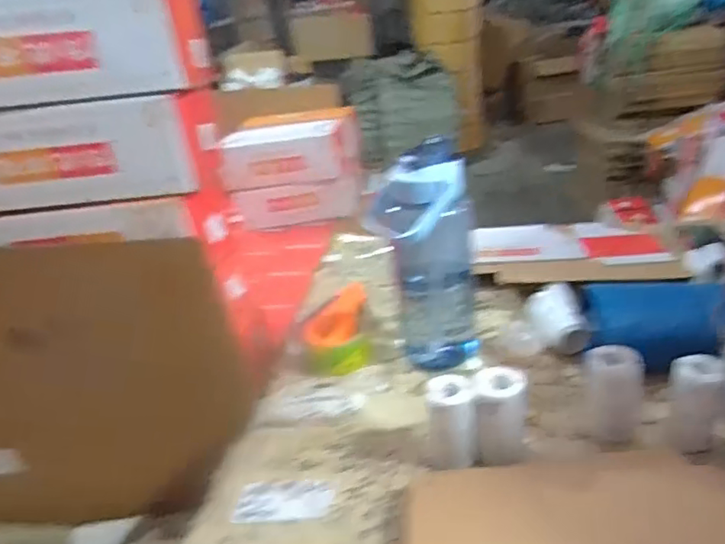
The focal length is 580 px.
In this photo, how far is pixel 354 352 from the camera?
0.830m

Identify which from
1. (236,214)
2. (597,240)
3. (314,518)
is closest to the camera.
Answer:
(314,518)

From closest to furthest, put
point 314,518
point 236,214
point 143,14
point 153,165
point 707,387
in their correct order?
point 707,387 → point 314,518 → point 143,14 → point 153,165 → point 236,214

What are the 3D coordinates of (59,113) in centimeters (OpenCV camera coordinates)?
(-32.9, -17.1, 71.0)

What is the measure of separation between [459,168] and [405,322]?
217 mm

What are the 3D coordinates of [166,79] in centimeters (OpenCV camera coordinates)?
(-20.9, -20.7, 69.0)

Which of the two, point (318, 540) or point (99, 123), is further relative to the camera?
point (99, 123)

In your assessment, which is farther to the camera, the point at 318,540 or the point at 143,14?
the point at 143,14

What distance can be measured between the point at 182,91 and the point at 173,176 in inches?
3.86

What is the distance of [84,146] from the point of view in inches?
28.30

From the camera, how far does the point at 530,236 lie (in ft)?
3.811

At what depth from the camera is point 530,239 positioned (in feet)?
3.790

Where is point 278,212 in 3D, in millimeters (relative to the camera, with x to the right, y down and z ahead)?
(-220, -155, 1639)

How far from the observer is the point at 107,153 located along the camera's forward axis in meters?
0.721

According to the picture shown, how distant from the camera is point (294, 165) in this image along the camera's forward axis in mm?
1601

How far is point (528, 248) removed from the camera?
110.7 cm

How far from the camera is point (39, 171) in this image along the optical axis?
72.1cm

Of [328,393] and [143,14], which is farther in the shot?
[328,393]

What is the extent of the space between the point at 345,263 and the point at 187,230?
0.503m

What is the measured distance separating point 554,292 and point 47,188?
25.64 inches

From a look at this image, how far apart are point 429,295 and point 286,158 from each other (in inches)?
36.87

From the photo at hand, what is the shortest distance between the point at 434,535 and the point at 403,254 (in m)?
0.373

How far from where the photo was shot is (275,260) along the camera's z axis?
4.447 feet
